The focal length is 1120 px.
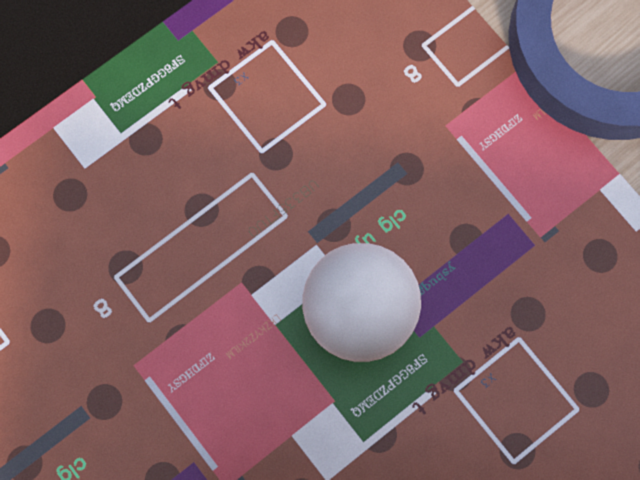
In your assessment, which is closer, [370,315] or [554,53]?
[370,315]

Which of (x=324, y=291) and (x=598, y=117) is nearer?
(x=324, y=291)

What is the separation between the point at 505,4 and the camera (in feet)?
1.975

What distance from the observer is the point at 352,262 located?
1.696 feet

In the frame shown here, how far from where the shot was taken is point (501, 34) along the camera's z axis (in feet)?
1.963

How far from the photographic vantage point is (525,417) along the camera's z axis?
0.554 meters

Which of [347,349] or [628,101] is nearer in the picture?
[347,349]

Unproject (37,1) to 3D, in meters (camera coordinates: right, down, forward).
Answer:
(-0.288, -0.243, 1.143)

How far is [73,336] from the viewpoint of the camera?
0.562 m

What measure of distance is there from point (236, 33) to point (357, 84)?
70mm

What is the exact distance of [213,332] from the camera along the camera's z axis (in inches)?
22.14

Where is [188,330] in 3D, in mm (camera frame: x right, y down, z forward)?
(-66, 45, 563)

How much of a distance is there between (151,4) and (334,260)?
0.883m

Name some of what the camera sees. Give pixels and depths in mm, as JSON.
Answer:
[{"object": "ball", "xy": [361, 302], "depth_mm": 509}]

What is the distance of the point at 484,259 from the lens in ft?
1.872

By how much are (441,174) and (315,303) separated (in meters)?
0.109

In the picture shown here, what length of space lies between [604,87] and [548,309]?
0.406ft

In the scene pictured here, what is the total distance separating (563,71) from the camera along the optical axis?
56.7cm
